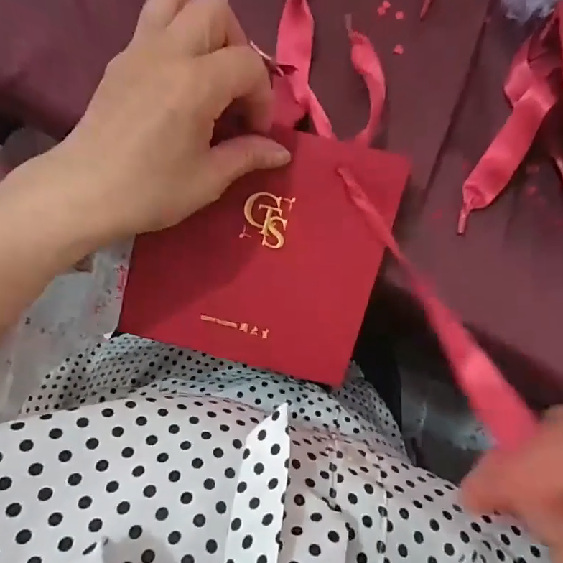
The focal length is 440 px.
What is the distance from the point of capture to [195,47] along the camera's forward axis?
19.2cm

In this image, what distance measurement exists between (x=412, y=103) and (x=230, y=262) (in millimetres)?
147

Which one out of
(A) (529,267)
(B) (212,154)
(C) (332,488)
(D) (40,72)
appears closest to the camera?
(C) (332,488)

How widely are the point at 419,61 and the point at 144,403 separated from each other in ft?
0.818

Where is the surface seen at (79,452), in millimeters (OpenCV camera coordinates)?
(-68, 58, 147)

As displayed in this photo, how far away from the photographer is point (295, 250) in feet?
0.831

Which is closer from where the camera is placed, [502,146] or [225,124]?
[225,124]

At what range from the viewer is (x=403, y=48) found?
10.60 inches

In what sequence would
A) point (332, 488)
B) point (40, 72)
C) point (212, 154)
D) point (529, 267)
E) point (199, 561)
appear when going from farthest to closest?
point (529, 267)
point (40, 72)
point (212, 154)
point (332, 488)
point (199, 561)

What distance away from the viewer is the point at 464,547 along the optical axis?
16.2cm

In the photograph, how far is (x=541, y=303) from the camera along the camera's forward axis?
27.5 cm

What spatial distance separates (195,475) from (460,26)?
0.936ft

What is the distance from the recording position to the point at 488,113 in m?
0.271

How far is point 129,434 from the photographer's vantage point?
157mm

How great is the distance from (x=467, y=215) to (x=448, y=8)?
0.420 ft

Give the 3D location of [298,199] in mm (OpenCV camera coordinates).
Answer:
(10, -46, 248)

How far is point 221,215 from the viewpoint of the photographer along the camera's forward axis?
249mm

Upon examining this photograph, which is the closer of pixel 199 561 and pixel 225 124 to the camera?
pixel 199 561

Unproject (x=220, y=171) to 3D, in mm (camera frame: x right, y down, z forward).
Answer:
(-30, -54, 213)

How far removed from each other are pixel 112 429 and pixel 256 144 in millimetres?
151

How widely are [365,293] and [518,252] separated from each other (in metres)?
0.105

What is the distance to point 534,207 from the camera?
0.274 m
